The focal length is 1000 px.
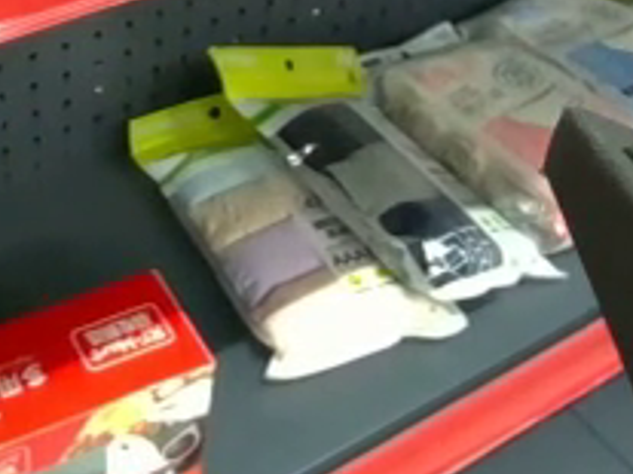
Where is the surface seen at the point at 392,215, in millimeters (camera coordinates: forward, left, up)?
(659, -46, 14)

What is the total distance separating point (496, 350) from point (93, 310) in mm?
293

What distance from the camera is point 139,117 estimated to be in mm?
744

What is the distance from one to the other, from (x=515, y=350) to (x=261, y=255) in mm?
171

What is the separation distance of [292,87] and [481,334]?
21.3 cm

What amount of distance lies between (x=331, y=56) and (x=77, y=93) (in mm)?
200

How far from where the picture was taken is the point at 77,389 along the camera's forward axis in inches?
18.12

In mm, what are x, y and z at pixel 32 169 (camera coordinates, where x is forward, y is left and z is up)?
(722, 210, 50)

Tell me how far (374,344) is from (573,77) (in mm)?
292

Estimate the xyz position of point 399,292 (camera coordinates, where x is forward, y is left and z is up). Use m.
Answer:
(0.653, -0.049, -0.034)

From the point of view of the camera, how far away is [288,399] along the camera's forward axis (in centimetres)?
62.8

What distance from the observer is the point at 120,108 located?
29.20 inches

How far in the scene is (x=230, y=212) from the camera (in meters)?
0.693

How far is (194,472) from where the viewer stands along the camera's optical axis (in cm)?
54.9

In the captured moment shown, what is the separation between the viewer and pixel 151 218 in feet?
2.370

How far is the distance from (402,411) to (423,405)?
0.050 feet

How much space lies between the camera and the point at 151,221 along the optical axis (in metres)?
0.720

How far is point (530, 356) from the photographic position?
68.6cm
